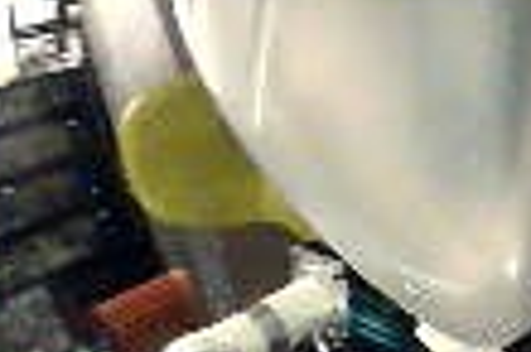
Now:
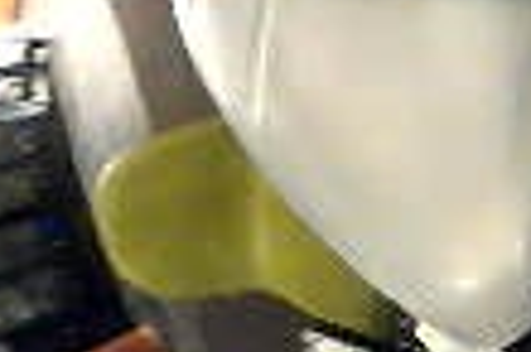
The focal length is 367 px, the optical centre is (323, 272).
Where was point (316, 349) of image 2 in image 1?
[299, 262]
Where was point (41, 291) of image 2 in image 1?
[78, 237]
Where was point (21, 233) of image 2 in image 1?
[59, 183]
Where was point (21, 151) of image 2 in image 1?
[57, 105]
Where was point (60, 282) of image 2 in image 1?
[97, 228]
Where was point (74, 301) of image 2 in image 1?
[111, 247]
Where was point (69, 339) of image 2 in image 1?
[106, 282]
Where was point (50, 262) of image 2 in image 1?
[87, 209]
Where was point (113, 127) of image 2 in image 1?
[145, 79]
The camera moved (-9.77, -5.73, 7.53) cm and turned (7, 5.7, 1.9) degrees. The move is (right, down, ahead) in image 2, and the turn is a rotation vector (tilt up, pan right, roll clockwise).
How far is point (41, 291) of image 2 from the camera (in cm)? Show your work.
In image 1: (78, 237)
Lens distortion: too large to triangulate
Depth ~ 272.9 cm
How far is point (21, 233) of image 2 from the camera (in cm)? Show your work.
In image 1: (59, 183)
Lens distortion: too large to triangulate
Depth ~ 258.2 cm
